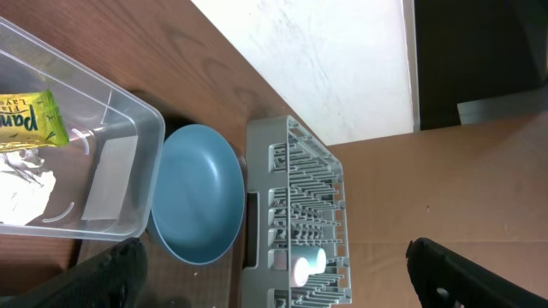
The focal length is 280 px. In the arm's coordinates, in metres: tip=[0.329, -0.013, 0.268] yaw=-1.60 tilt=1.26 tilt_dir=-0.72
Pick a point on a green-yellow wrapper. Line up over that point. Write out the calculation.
Green-yellow wrapper: pixel (31, 121)
Going straight down, the gripper lands: left of the image
Error right in the image: about 0.003 m
Error up in the image: about 0.103 m
Image right, in the arm's axes = (cos(yaw), sin(yaw)) = (cos(-1.60), sin(-1.60)) = (-0.029, -1.000)
Image up, in the arm's axes = (-sin(yaw), cos(yaw)) = (1.000, -0.029)
Move = error right * image right + error up * image up = 0.003 * (-0.029, -1.000) + 0.103 * (1.000, -0.029) = (0.103, -0.006) m
New position = tip + move = (0.329, -0.013) + (0.103, -0.006) = (0.432, -0.019) m
Length of the move = sqrt(0.103^2 + (-0.006)^2) = 0.103 m
Lined up before the move (within 0.02 m)? 0.103 >= 0.02, so no
